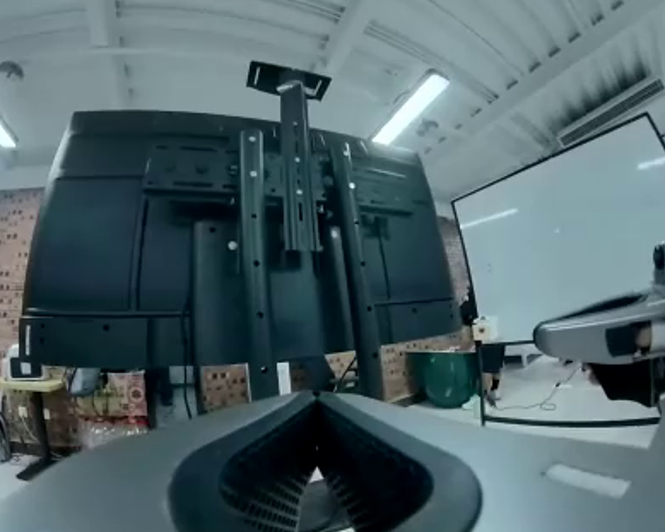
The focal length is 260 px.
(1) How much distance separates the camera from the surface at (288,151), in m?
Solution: 0.573 m
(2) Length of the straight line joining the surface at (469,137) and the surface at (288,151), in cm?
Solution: 261.0 cm
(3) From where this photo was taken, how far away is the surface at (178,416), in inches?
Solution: 58.0 in
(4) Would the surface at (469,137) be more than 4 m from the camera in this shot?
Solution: no
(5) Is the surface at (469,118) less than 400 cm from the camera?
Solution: yes
